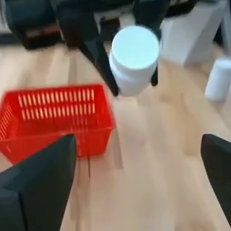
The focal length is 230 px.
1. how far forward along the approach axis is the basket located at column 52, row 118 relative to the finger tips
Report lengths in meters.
about 0.254 meters
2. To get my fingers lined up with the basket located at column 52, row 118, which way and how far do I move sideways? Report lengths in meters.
left by 0.121 meters
